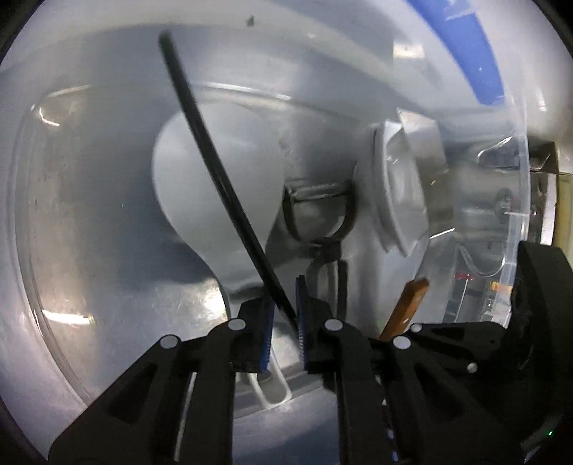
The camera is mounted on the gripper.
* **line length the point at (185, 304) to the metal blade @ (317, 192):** 11.9 centimeters
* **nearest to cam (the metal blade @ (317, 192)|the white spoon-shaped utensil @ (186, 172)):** the white spoon-shaped utensil
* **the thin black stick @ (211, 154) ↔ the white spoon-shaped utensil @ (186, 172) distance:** 1.6 centimeters
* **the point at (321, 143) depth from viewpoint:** 15.8 centimeters
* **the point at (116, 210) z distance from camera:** 9.7 centimeters
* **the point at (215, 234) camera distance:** 10.5 centimeters
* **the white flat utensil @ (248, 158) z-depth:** 10.2 centimeters
